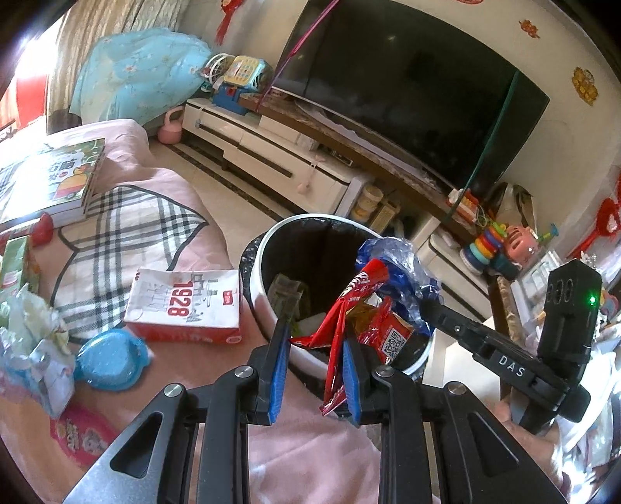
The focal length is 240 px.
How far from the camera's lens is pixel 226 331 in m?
0.15

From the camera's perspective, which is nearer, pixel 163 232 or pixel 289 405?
pixel 289 405

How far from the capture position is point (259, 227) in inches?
42.59

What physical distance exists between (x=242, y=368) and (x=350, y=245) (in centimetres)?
25.3

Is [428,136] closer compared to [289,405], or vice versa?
[289,405]

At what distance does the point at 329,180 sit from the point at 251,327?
91.7cm

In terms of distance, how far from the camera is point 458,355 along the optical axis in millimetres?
774

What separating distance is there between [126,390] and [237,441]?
133 mm

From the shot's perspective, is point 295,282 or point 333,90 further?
point 333,90

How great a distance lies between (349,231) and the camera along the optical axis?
30.5 cm

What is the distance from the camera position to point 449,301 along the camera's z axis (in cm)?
100.9

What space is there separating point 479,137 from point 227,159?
129.1 centimetres

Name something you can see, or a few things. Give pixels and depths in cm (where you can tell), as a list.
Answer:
- red wrapper (341, 329): 11.2 cm
- bin (271, 306)

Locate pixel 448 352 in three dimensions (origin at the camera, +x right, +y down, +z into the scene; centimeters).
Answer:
(55.7, 34.2, 85.1)

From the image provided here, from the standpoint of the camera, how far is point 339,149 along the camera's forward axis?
924 millimetres

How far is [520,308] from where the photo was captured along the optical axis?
1.738 ft

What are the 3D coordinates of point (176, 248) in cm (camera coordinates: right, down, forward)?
(-12.9, -1.9, 20.6)

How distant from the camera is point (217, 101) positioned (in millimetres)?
1123
